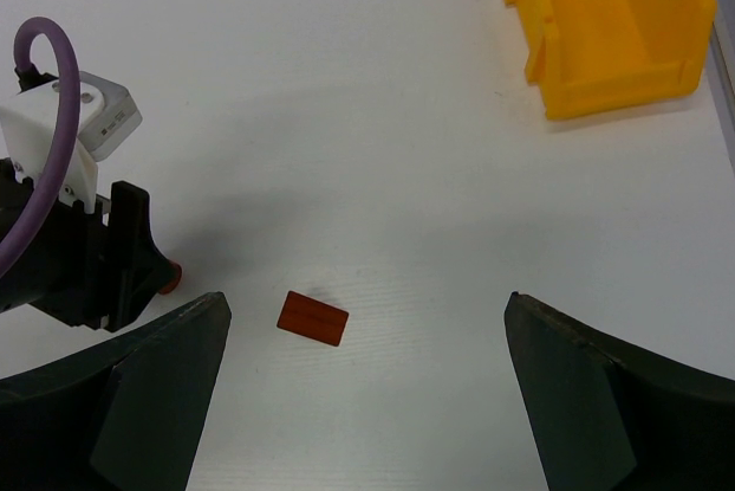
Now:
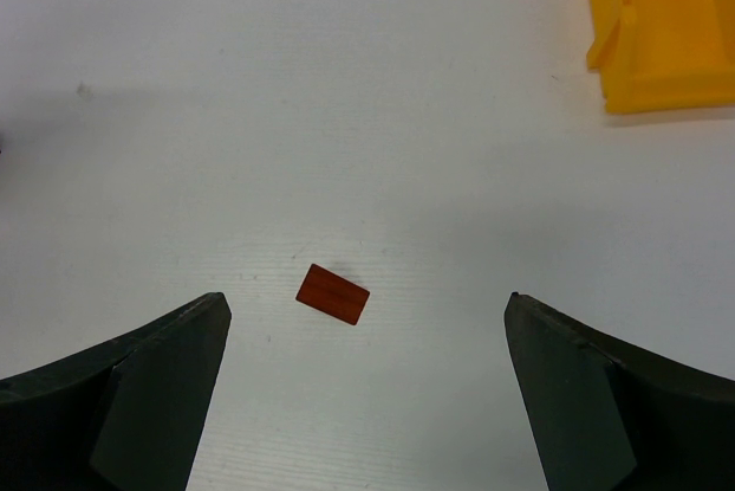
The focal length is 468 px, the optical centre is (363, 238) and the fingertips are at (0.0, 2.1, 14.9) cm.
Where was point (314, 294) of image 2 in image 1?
[294, 320]
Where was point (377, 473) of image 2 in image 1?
[374, 489]
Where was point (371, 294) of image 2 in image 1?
[350, 314]
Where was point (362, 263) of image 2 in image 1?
[338, 286]
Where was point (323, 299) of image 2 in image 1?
[303, 324]
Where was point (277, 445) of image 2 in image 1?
[273, 473]
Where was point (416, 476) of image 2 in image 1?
[414, 487]
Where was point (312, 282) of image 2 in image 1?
[291, 308]
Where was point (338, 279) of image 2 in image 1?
[316, 303]
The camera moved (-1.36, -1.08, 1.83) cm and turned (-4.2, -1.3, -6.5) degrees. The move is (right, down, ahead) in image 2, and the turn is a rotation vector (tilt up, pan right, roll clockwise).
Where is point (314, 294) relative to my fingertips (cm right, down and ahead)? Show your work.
Match in image 1: (294, 320)
Lens distortion: small
Corrected for the turn = (294, 320) rotated by (4.2, 1.3, 6.5) degrees = (299, 277)
Parallax in y = 277 - 294 = -17 px
Pixels from centre = 277 - 238 = 39 px
Depth = (focal length * move down - pixels from centre * move ahead) / parallax = (468 * (-1.08) - 39 * 1.83) / (-17) = (-505.44 - 71.37) / (-17) = -576.81 / (-17) = 33.9 cm
Right of the camera = (x - centre x) * depth / focal length = (314 - 363) * 33.9 / 468 = -3.5 cm
Down from the camera = (y - centre y) * depth / focal length = (294 - 238) * 33.9 / 468 = 4.1 cm
Offset = (right, down, depth) - fingertips = (-3.5, 4.1, 33.9) - (0.0, 2.1, 14.9) = (-3.5, 2.0, 19.0) cm
Between the fingers? no
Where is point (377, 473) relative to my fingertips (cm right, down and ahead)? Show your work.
Match in image 1: (374, 489)
Lens distortion: small
Corrected for the turn = (374, 489) rotated by (4.2, 1.3, 6.5) degrees = (358, 447)
Parallax in y = 447 - 473 = -26 px
Pixels from centre = 447 - 238 = 209 px
Depth = (focal length * move down - pixels from centre * move ahead) / parallax = (468 * (-1.08) - 209 * 1.83) / (-26) = (-505.44 - 382.47) / (-26) = -887.91 / (-26) = 34.2 cm
Right of the camera: about 1.0 cm
Down from the camera: about 17.4 cm
Offset = (right, down, depth) - fingertips = (1.0, 17.4, 34.2) - (0.0, 2.1, 14.9) = (1.0, 15.3, 19.3) cm
Between the fingers? no
